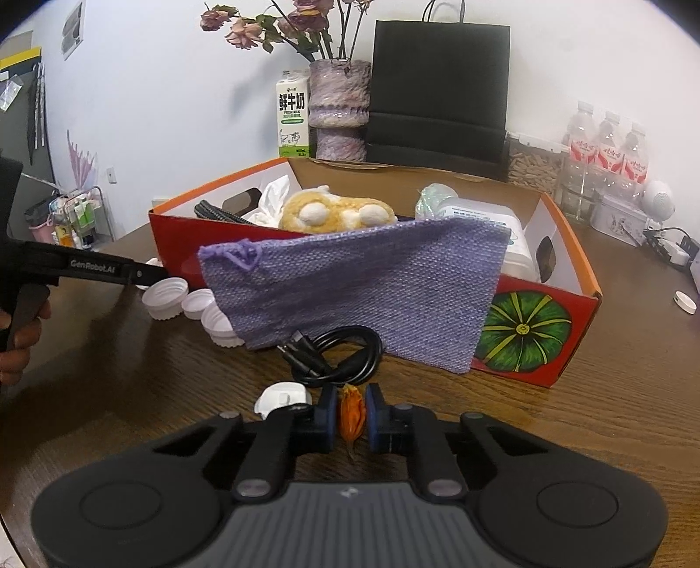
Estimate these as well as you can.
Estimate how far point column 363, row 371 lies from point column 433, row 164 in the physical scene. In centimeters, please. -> 48.6 cm.
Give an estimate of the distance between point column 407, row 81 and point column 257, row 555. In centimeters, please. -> 63.6 cm.
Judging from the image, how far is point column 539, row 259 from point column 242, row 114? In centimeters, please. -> 86.3 cm.
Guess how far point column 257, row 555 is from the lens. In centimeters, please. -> 3.7 cm.
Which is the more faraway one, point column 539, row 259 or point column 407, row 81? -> Point column 407, row 81.
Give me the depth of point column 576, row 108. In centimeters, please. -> 42.1 cm.
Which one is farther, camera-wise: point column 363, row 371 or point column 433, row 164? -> Point column 433, row 164.
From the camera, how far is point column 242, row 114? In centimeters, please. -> 75.4 cm.
